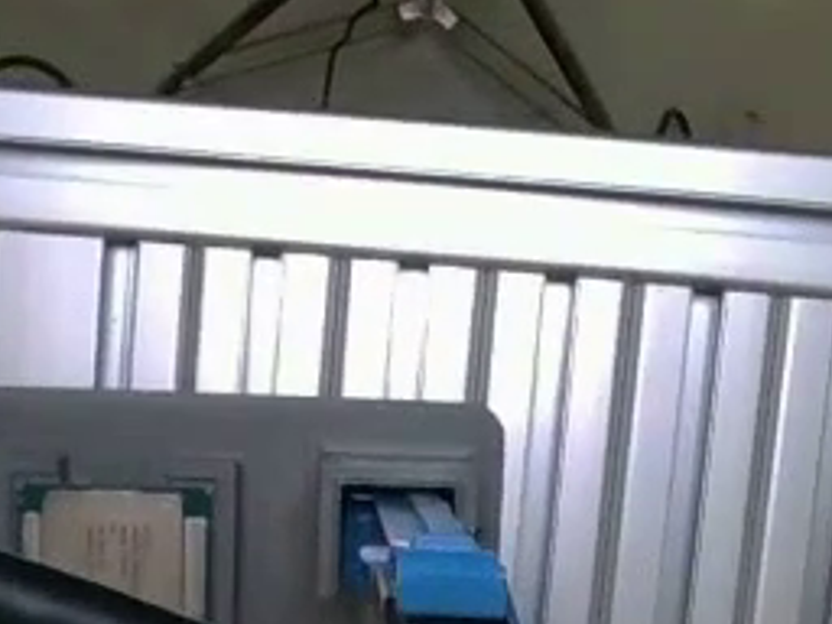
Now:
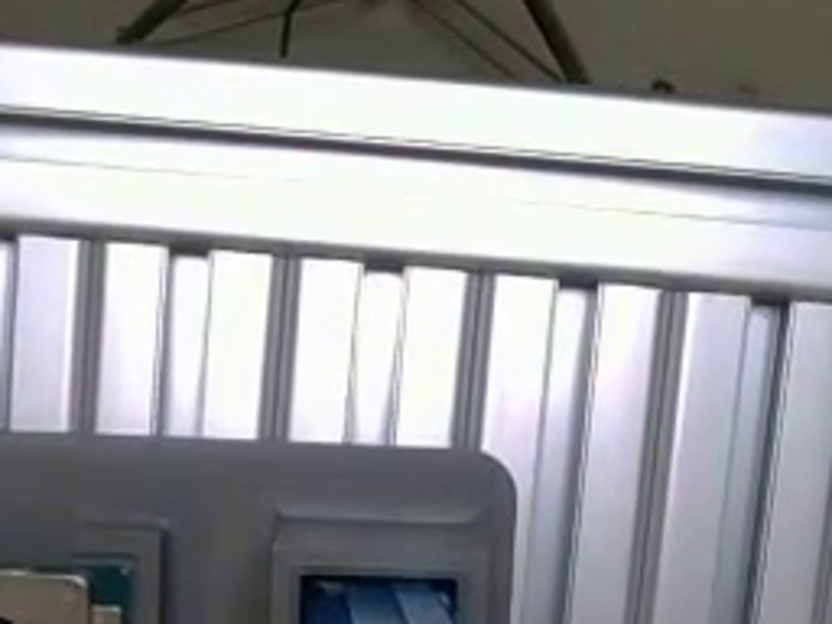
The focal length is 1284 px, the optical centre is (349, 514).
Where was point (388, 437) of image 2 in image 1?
[418, 393]
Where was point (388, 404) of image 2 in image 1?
[418, 369]
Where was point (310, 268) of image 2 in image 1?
[357, 266]
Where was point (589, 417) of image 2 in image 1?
[572, 380]
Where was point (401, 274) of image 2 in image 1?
[426, 271]
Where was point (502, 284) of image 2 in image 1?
[503, 279]
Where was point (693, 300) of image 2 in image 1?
[649, 291]
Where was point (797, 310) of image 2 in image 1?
[729, 298]
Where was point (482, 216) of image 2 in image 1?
[488, 227]
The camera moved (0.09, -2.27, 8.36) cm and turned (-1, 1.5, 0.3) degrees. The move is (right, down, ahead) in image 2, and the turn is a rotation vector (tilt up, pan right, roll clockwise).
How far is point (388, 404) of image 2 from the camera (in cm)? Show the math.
Match in image 1: (418, 369)
Lens distortion: small
With the camera's turn undone = (418, 369) rotated by (1, -1.5, -0.3) degrees = (384, 346)
Disparity in y = 346 - 404 = -58 px
Pixels from centre = 346 - 514 = -168 px
Depth = (focal length · move down - pixels from centre · move ahead) / disparity = (1284 · (-2.27) - (-168) · 8.36) / (-58) = (-2914.68 - (-1404.48)) / (-58) = -1510.2 / (-58) = 26.0 cm
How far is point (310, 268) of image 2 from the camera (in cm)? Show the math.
Match in image 1: (357, 266)
Lens distortion: small
With the camera's turn undone = (357, 266) rotated by (1, -1.5, -0.3) degrees = (322, 243)
Disparity in y = 243 - 268 = -25 px
Pixels from centre = 243 - 514 = -271 px
Depth = (focal length · move down - pixels from centre · move ahead) / disparity = (1284 · (-2.27) - (-271) · 8.36) / (-25) = (-2914.68 - (-2265.56)) / (-25) = -649.12 / (-25) = 26.0 cm
